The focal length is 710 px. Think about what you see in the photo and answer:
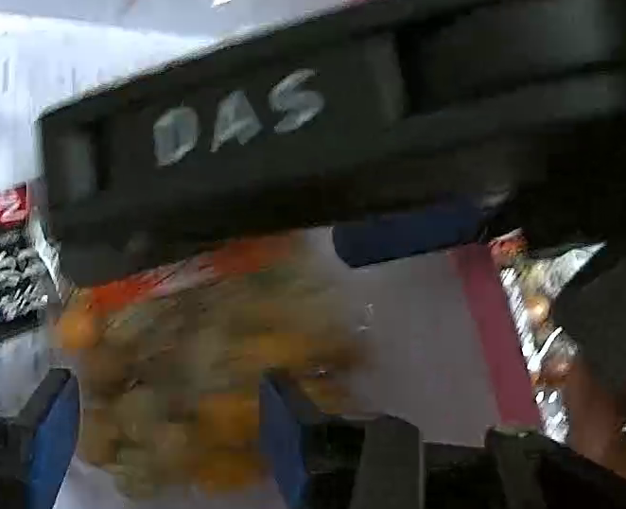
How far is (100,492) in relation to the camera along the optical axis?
0.693ft

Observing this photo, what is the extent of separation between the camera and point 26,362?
8.54 inches

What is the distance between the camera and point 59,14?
0.311 meters

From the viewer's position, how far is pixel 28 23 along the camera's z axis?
1.005 ft

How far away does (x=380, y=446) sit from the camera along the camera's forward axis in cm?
10.1

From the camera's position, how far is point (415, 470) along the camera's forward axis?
0.093 meters

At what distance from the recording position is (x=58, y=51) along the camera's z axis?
12.06 inches

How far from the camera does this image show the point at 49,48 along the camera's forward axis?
0.305 m
